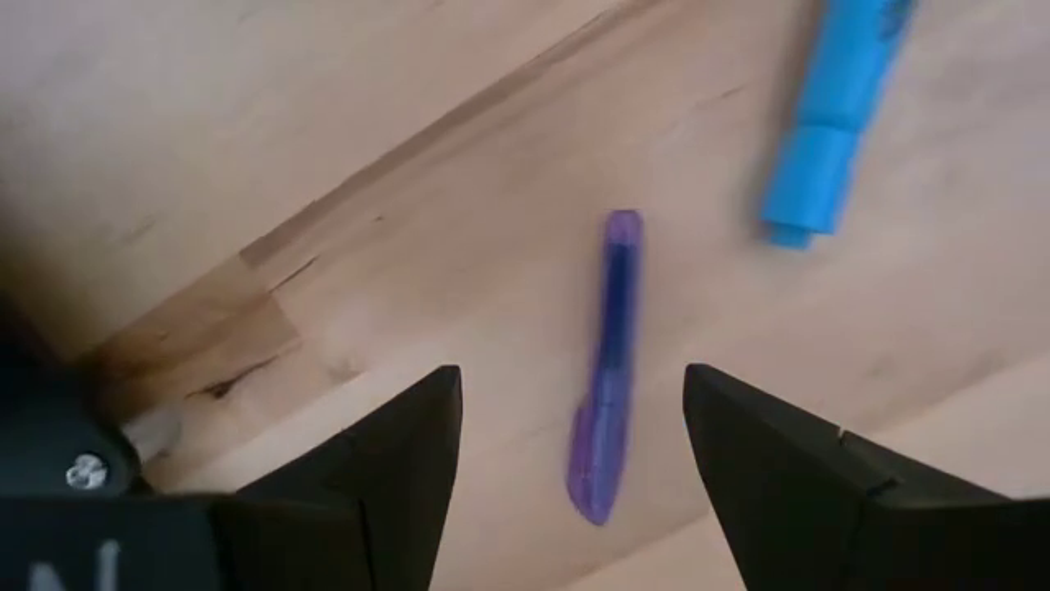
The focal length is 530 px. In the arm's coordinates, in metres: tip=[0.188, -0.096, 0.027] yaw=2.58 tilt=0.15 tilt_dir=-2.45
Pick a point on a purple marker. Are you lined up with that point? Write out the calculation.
Purple marker: at (606, 365)
Where the gripper would land: (558, 335)
Gap right in the image ≈ 0.014 m
Gap up in the image ≈ -0.007 m
Image right, in the arm's axes = (cos(yaw), sin(yaw)) = (cos(2.58), sin(2.58)) = (-0.846, 0.533)
Image up, in the arm's axes = (-sin(yaw), cos(yaw)) = (-0.533, -0.846)
Move = gap right * image right + gap up * image up = 0.014 * (-0.846, 0.533) + (-0.007) * (-0.533, -0.846) = (-0.008, 0.013) m
Target = tip + move = (0.188, -0.096) + (-0.008, 0.013) = (0.180, -0.083) m
Length of the move = sqrt((-0.008)^2 + 0.013^2) = 0.015 m
Lined up (within 0.02 m)? 0.015 < 0.02, so yes
